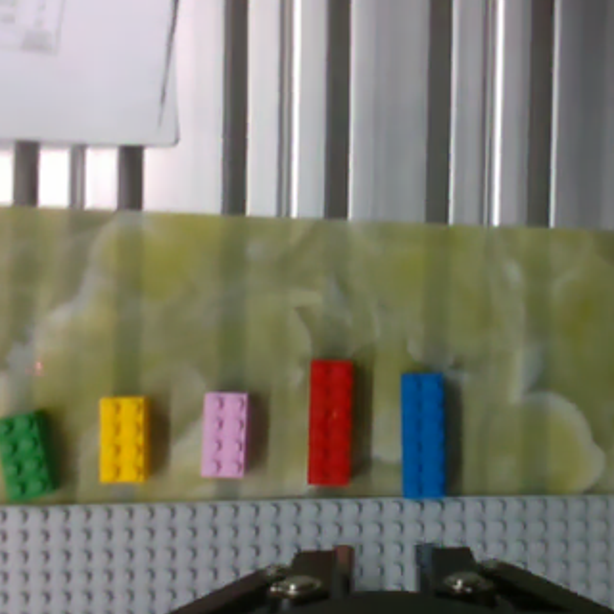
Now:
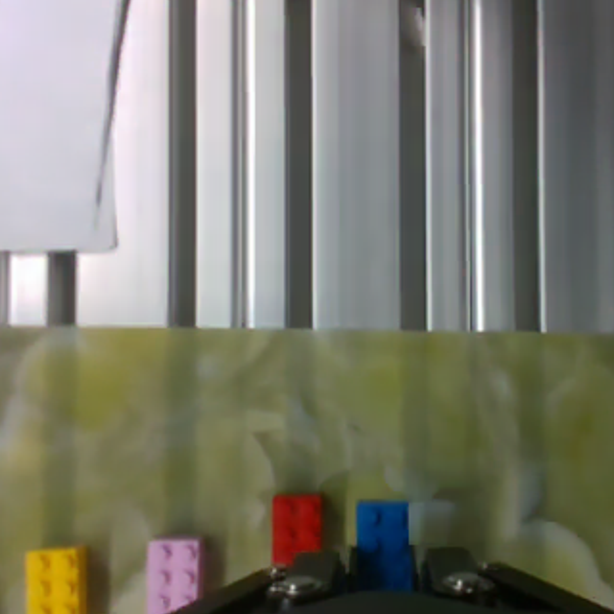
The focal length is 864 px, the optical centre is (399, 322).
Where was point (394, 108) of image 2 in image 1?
[424, 23]
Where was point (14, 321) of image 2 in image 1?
[88, 205]
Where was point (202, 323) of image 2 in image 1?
[251, 211]
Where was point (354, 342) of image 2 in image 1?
[384, 232]
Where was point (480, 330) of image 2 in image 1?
[496, 225]
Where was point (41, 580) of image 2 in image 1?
[112, 422]
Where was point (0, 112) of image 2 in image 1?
[78, 19]
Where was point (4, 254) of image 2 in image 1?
[81, 147]
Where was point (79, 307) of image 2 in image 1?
[145, 195]
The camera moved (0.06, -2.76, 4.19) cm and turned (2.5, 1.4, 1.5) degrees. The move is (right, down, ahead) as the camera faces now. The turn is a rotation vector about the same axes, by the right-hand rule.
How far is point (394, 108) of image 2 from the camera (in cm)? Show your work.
Match in image 1: (424, 23)
Lens distortion: small
With the camera's turn undone = (424, 23) rotated by (-2.5, -1.4, -1.5) degrees = (395, 64)
Shift in y = 64 - 108 = -44 px
Pixels from centre = 64 - 322 = -258 px
Depth = (focal length · move down - pixels from centre · move ahead) / shift = (864 · (-2.76) - (-258) · 4.19) / (-44) = (-2384.64 - (-1081.02)) / (-44) = -1303.62 / (-44) = 29.6 cm
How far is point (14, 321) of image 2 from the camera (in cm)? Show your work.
Match in image 1: (88, 205)
Lens distortion: small
With the camera's turn undone = (88, 205) rotated by (-2.5, -1.4, -1.5) degrees = (63, 251)
Shift in y = 251 - 321 = -70 px
Pixels from centre = 251 - 322 = -71 px
Depth = (focal length · move down - pixels from centre · move ahead) / shift = (864 · (-2.76) - (-71) · 4.19) / (-70) = (-2384.64 - (-297.49)) / (-70) = -2087.15 / (-70) = 29.8 cm
